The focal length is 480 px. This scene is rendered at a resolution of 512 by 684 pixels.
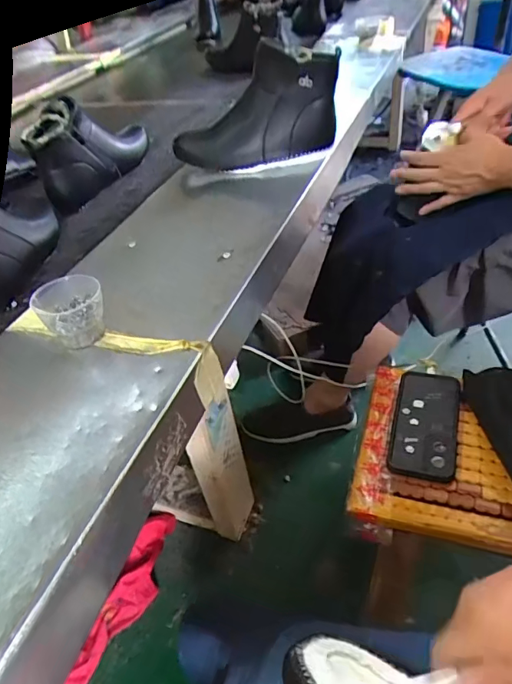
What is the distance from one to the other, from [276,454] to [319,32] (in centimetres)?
128.6

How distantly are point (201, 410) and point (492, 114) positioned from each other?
80.7 cm

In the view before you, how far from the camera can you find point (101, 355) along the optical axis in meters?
0.45

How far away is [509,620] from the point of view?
0.31m

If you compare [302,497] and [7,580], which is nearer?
[7,580]

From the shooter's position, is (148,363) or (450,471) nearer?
(148,363)

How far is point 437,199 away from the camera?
851 millimetres

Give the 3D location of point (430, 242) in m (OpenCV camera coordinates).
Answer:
(0.305, -0.175, 0.848)

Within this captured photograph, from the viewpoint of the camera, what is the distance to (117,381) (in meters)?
0.42

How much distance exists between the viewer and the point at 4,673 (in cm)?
27.0

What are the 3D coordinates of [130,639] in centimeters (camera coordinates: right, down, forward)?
(-23.8, 56.5, 92.1)

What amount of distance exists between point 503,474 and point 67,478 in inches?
19.14

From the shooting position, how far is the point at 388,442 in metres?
0.63

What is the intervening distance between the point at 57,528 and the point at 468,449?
1.591 ft

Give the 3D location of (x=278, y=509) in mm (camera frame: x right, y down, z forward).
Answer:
(50, 379, 1095)

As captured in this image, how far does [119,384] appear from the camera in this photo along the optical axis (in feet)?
1.38

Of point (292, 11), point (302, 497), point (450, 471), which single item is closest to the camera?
point (450, 471)

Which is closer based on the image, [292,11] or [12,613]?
[12,613]

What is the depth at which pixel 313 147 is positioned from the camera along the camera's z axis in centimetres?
71.4

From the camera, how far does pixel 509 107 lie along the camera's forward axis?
2.889 feet

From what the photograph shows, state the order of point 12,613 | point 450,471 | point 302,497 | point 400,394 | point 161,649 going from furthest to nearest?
point 302,497
point 161,649
point 400,394
point 450,471
point 12,613

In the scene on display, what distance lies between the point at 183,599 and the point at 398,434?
627 mm

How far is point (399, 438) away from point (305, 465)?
0.58m
